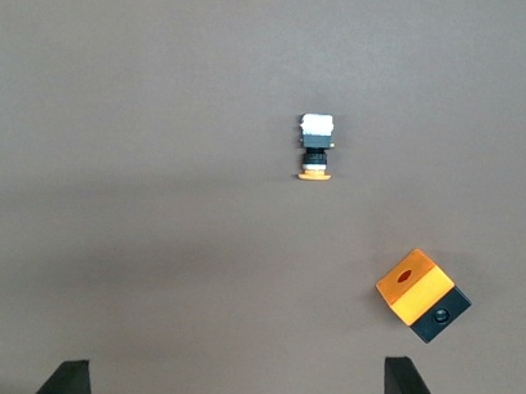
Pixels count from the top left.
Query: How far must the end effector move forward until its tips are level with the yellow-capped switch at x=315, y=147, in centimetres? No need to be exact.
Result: 43
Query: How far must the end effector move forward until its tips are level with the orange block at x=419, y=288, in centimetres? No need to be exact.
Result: 39
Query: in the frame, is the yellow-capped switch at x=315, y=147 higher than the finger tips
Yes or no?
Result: Yes.
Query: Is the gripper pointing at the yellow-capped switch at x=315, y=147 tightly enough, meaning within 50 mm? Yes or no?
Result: No.
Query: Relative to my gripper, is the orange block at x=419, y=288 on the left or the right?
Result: right
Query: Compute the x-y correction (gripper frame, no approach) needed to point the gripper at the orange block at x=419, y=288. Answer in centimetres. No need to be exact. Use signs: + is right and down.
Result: 18, 10
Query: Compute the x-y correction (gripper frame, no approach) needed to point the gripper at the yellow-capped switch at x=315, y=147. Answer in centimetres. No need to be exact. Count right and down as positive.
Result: 7, -5
